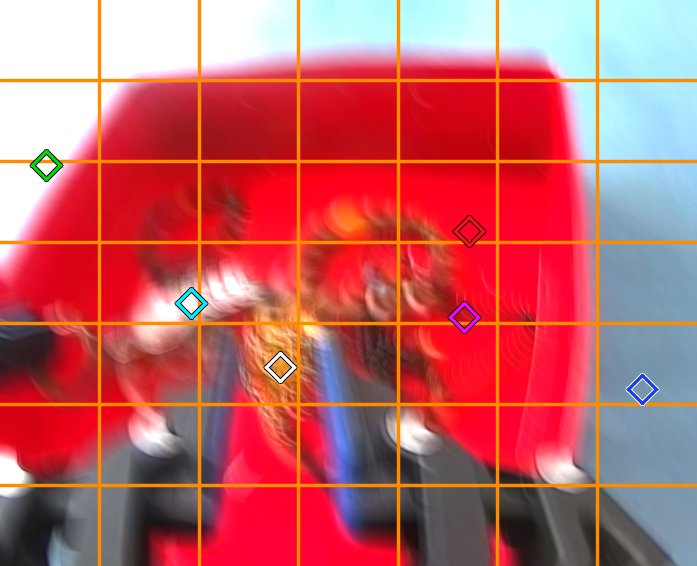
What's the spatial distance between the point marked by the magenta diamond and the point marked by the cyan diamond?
roughly 130 millimetres

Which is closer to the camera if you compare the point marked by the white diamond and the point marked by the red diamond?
the point marked by the white diamond

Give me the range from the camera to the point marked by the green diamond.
roughly 345 millimetres

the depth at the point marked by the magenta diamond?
roughly 222 millimetres

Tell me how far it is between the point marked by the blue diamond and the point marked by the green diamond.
roughly 436 millimetres

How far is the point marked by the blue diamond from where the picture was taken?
roughly 186 millimetres

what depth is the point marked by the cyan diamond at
roughly 235 millimetres

